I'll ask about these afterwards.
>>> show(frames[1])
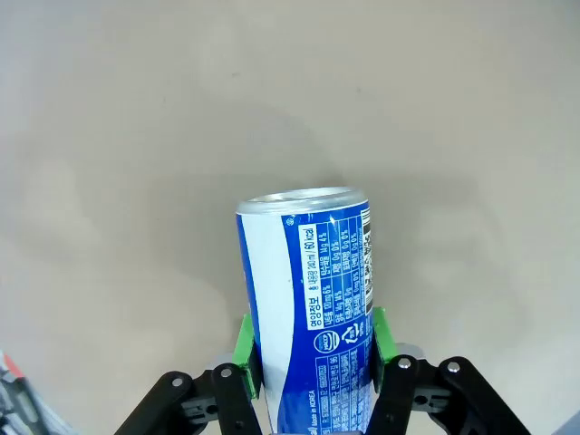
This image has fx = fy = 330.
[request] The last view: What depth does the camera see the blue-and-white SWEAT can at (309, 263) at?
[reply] ~3.8 inches
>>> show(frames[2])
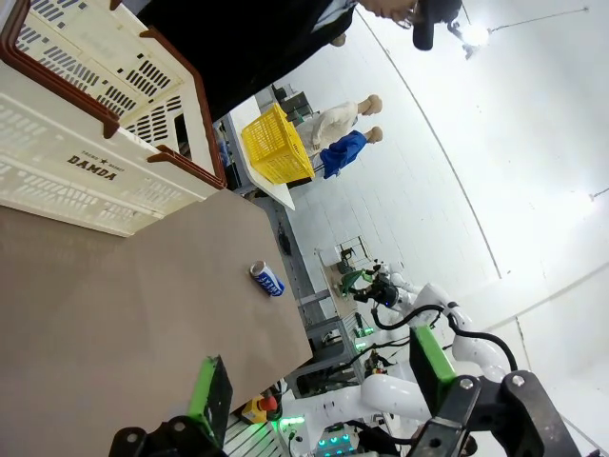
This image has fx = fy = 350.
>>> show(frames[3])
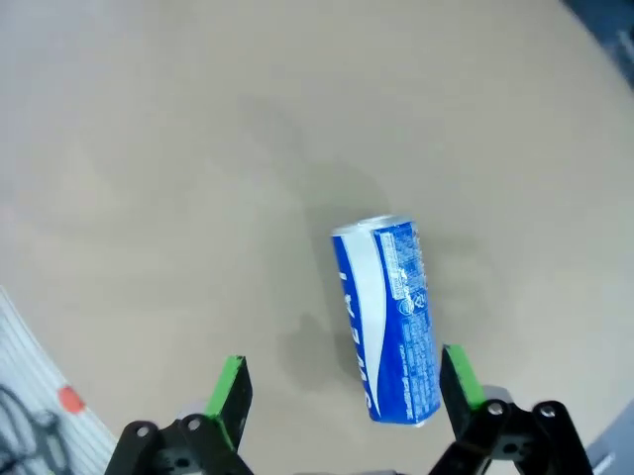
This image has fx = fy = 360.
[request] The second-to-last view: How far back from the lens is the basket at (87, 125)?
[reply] ~10.8 inches
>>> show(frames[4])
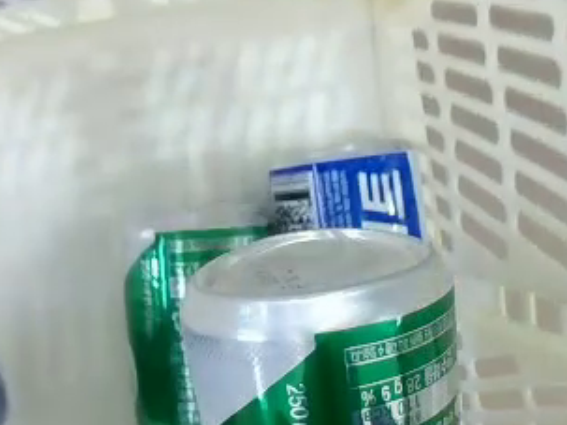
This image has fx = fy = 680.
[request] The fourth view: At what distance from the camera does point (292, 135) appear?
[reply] ~10.2 inches
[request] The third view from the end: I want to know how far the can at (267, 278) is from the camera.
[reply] ~41.7 inches
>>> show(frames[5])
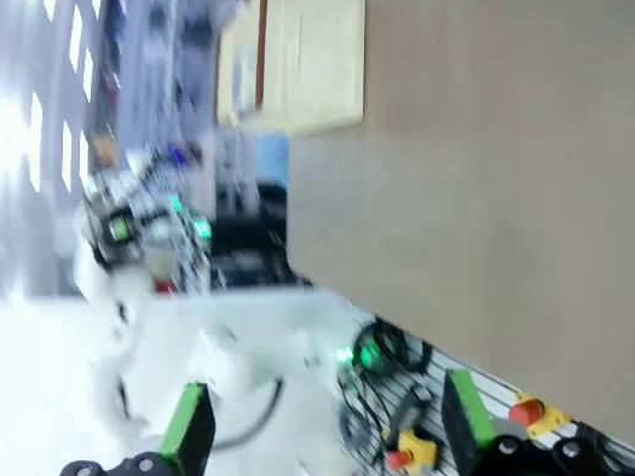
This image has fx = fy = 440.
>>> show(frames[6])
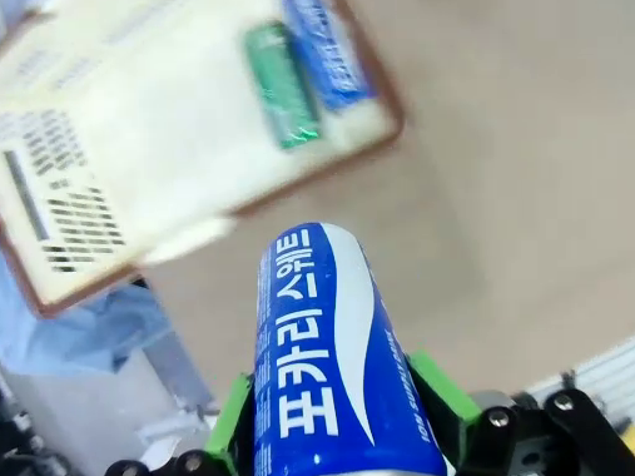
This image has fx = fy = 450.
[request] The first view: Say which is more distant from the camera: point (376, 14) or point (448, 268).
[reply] point (448, 268)
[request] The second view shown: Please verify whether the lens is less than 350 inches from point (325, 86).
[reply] yes
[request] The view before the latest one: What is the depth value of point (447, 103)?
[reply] ~22.2 inches
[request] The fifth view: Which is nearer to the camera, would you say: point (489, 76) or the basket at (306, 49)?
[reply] point (489, 76)
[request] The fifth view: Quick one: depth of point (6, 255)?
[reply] ~120.5 inches
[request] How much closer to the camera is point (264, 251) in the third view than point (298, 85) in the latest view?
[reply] 7.8 inches
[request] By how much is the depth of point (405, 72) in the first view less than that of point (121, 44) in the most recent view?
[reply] 13.6 inches
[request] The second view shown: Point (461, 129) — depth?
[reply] ~142.1 inches
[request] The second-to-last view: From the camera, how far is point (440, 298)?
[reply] ~23.1 inches
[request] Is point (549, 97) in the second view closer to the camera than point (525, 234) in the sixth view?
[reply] no
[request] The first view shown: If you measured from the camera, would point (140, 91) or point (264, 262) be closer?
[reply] point (264, 262)
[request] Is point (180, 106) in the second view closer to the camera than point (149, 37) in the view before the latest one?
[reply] yes
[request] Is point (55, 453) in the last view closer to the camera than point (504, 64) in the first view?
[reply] no
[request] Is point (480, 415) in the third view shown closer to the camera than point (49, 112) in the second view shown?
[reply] yes
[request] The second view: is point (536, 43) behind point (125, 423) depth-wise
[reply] yes
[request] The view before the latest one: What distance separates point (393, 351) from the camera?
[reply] ~34.0 inches
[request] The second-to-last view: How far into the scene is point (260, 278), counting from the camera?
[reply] ~147.0 inches
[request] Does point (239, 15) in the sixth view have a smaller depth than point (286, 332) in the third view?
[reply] no
